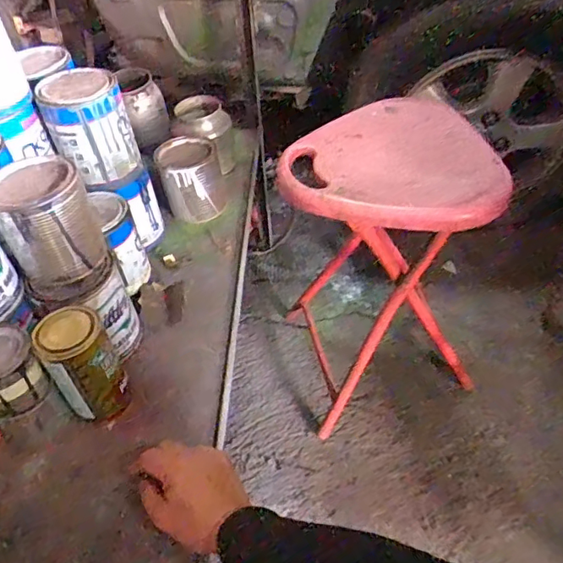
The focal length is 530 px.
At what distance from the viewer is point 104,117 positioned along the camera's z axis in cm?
68.6

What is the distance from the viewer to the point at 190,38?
42.94 inches

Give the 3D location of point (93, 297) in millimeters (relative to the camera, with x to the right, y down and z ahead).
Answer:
(-214, 18, 605)

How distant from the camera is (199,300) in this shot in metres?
0.75

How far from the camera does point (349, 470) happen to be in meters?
0.89

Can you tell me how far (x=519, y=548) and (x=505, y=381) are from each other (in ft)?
1.06

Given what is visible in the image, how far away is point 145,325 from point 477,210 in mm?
456

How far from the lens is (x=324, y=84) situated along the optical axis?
1.22m

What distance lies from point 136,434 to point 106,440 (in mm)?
35

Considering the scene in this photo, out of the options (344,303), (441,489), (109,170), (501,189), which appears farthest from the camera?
(344,303)

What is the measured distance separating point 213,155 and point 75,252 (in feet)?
1.05

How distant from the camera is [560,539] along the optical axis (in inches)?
31.26

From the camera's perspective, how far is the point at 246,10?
3.082 feet

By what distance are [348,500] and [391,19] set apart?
91.3cm

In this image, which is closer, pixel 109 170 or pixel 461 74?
pixel 109 170

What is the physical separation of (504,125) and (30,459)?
98.5 cm

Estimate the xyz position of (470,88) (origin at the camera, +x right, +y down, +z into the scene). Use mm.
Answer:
(392, -401, 1106)

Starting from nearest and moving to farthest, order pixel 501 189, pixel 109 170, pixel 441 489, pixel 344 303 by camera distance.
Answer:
pixel 501 189 → pixel 109 170 → pixel 441 489 → pixel 344 303

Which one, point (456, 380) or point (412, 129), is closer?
point (412, 129)

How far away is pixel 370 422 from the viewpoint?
3.129 ft

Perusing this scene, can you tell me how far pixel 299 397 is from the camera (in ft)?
3.31

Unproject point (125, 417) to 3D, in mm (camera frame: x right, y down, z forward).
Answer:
(-185, 161, 631)

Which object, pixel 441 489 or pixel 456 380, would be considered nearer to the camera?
pixel 441 489
